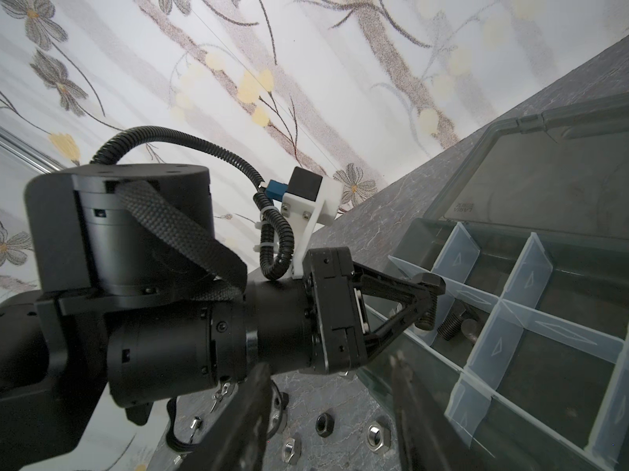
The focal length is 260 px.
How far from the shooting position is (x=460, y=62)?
40.8cm

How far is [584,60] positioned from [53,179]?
0.609 metres

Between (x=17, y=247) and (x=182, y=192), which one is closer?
(x=182, y=192)

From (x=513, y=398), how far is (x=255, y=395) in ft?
0.774

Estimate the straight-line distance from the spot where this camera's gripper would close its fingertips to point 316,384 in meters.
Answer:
0.333

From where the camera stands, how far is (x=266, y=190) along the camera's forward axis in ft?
0.732

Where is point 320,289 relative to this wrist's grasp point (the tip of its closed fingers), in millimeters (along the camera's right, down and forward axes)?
(-1, -18, 57)

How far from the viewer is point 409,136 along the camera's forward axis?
504 mm

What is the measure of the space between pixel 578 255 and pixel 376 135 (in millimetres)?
386

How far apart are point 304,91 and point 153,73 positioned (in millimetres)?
312

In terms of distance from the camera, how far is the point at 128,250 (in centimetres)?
12.5

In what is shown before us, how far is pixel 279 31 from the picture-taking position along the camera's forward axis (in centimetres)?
44.4

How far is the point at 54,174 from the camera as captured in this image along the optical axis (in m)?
0.119

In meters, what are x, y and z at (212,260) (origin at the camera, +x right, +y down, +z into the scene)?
(-0.048, 0.011, 0.132)

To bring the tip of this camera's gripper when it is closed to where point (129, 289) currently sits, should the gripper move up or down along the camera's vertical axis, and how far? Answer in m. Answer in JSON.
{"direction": "up", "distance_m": 0.024}

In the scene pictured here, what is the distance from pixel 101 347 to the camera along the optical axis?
0.147 metres

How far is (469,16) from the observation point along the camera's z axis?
0.370 metres

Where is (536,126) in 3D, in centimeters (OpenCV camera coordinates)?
(30.3, -13.9, 34.0)

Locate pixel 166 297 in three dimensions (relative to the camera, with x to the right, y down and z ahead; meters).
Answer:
(-0.072, 0.028, 0.136)

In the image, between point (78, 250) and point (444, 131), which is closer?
point (78, 250)

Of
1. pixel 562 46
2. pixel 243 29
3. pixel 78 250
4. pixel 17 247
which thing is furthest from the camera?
pixel 17 247

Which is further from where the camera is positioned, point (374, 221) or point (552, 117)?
point (374, 221)

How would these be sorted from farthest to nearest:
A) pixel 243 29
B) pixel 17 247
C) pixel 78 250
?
pixel 17 247 > pixel 243 29 > pixel 78 250

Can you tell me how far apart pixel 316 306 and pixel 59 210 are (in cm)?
12.5

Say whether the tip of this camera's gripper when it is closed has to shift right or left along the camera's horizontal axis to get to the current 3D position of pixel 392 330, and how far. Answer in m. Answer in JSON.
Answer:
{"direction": "right", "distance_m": 0.050}

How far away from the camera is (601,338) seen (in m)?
0.157

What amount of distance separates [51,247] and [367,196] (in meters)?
0.557
